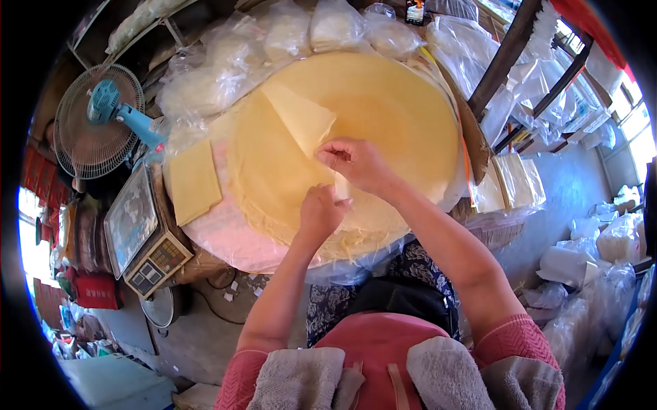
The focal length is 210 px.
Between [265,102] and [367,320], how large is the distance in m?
0.565

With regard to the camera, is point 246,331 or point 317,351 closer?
point 317,351

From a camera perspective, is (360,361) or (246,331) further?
(246,331)

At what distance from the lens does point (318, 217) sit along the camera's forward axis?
338 mm

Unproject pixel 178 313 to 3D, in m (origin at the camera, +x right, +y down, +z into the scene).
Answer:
(-0.795, 0.515, 0.706)

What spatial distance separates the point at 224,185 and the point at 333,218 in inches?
11.37

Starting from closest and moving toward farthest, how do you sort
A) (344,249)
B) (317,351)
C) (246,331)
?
(317,351) < (246,331) < (344,249)

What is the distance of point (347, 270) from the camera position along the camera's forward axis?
449 millimetres

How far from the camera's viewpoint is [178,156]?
18.12 inches

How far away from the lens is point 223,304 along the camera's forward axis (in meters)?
0.855

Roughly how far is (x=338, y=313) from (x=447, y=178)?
1.319 ft

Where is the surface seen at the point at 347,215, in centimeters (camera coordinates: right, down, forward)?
(1.3, 1.5, 42.3)

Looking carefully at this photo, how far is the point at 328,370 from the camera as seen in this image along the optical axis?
0.176m

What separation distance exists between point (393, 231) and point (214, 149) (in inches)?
19.23

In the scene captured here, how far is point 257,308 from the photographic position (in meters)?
0.286

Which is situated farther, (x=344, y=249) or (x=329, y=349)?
(x=344, y=249)

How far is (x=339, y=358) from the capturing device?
0.650 ft

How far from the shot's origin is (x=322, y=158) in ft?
1.013

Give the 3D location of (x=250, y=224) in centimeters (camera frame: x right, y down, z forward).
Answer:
(-19.3, 3.4, 42.2)

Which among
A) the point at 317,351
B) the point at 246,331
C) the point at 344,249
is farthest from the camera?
the point at 344,249

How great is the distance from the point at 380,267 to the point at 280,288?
308 mm

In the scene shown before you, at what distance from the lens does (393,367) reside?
0.209 metres

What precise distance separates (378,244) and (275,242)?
0.214 metres
